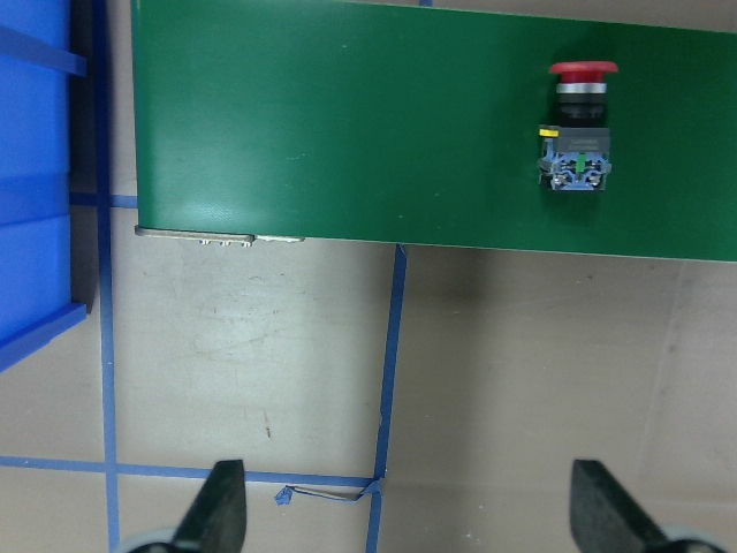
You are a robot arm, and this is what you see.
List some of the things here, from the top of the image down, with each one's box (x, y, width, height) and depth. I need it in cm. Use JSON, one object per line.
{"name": "green board", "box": [134, 0, 603, 260], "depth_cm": 34.8}
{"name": "blue plastic bin", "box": [0, 0, 86, 372], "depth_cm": 33.7}
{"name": "red emergency stop button", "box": [549, 61, 69, 23], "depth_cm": 33.9}

